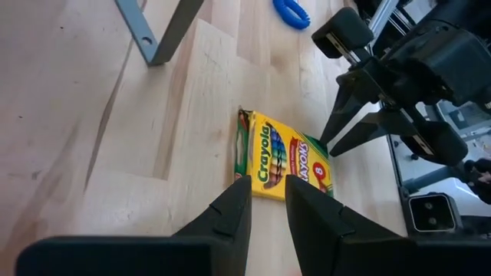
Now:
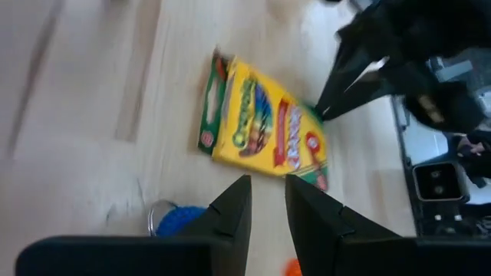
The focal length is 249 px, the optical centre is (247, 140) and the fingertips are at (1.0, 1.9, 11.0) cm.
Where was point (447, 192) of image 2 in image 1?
[440, 223]
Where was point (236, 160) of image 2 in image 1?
[262, 191]
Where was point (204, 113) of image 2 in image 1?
[235, 158]
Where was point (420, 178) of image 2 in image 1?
[415, 209]
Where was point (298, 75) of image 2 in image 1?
[301, 117]
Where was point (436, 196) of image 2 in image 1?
[430, 227]
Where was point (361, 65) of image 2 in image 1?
[356, 107]
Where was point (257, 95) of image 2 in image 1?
[272, 138]
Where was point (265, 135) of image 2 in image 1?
[282, 169]
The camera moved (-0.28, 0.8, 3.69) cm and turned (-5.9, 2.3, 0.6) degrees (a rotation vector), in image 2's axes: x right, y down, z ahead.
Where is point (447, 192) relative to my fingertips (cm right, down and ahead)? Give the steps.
In image 1: (440, 223)
Lens distortion: small
Without the rotation = (440, 223) rotated by (5.9, -2.3, -0.6) degrees = (420, 192)
Parallax in x = 420 - 447 = -27 px
Pixels from centre = 420 - 247 = 173 px
Depth = (focal length * move right - pixels from centre * move ahead) / parallax = (249 * (-0.28) - 173 * 3.69) / (-27) = (-69.72 - 638.37) / (-27) = -708.09 / (-27) = 26.2 cm
Right of the camera: about 21.3 cm
Down from the camera: about 5.5 cm
From the fingertips = (right, down, depth) - fingertips = (21.3, 5.5, 26.2) - (1.0, 1.9, 11.0) = (20.3, 3.6, 15.2) cm
Is that point where the fingertips would close? no
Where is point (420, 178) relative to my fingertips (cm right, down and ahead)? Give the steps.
In image 1: (415, 209)
Lens distortion: small
Without the rotation = (415, 209) rotated by (5.9, -2.3, -0.6) degrees = (398, 179)
Parallax in x = 398 - 420 = -22 px
Pixels from centre = 398 - 247 = 151 px
Depth = (focal length * move right - pixels from centre * move ahead) / parallax = (249 * (-0.28) - 151 * 3.69) / (-22) = (-69.72 - 557.19) / (-22) = -626.91 / (-22) = 28.5 cm
Right of the camera: about 20.1 cm
Down from the camera: about 4.4 cm
From the fingertips = (right, down, depth) - fingertips = (20.1, 4.4, 28.5) - (1.0, 1.9, 11.0) = (19.1, 2.5, 17.5) cm
Is that point where the fingertips would close? no
